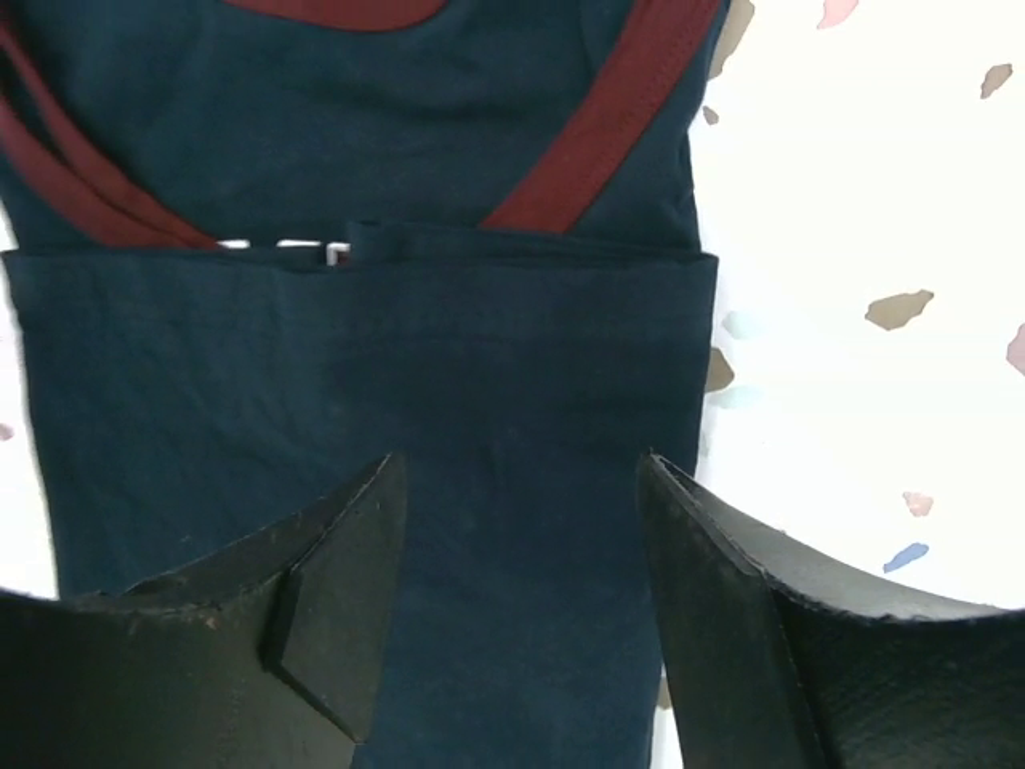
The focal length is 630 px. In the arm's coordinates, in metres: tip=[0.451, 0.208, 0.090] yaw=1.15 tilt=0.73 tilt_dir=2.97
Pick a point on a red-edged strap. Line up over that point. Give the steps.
Red-edged strap: at (663, 36)
Going straight down, the gripper lands at: (561, 416)
Gap right in the picture: about 0.029 m
Gap up in the picture: about 0.114 m
Picture right, in the arm's axes = (cos(yaw), sin(yaw)) = (cos(1.15), sin(1.15)) = (0.408, 0.913)
Picture up, in the arm's axes = (-sin(yaw), cos(yaw)) = (-0.913, 0.408)
Move = gap right * picture right + gap up * picture up = 0.029 * (0.408, 0.913) + 0.114 * (-0.913, 0.408) = (-0.092, 0.073) m
Target = tip + move = (0.451, 0.208) + (-0.092, 0.073) = (0.359, 0.281) m
Length of the move = sqrt((-0.092)^2 + 0.073^2) = 0.117 m
Lined up to begin with (within 0.02 m)? 0.117 >= 0.02, so no
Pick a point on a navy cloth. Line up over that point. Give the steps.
Navy cloth: at (212, 388)
Going straight down, the gripper lands at: (561, 416)
Gap right in the picture: about -0.130 m
Gap up in the picture: about 0.005 m
Picture right, in the arm's axes = (cos(yaw), sin(yaw)) = (cos(1.15), sin(1.15)) = (0.408, 0.913)
Picture up, in the arm's axes = (-sin(yaw), cos(yaw)) = (-0.913, 0.408)
Move = gap right * picture right + gap up * picture up = -0.130 * (0.408, 0.913) + 0.005 * (-0.913, 0.408) = (-0.058, -0.117) m
Target = tip + move = (0.451, 0.208) + (-0.058, -0.117) = (0.393, 0.091) m
Length of the move = sqrt((-0.058)^2 + (-0.117)^2) = 0.131 m
Lined up to begin with (within 0.02 m)? 0.131 >= 0.02, so no
